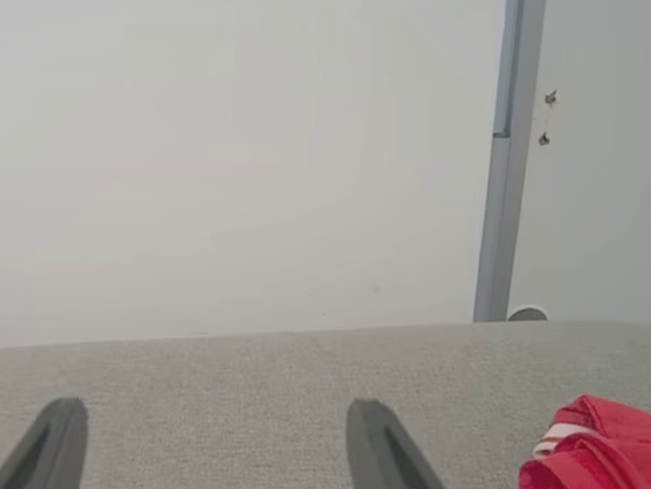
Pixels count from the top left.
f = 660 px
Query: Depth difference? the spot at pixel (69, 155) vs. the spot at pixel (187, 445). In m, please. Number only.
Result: 0.264
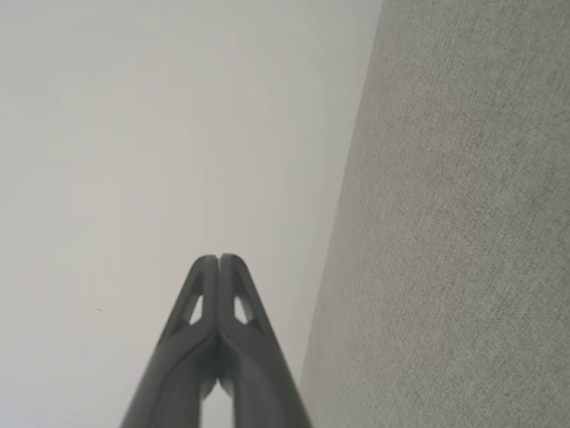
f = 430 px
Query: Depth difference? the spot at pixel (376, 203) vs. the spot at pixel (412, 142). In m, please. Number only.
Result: 0.055
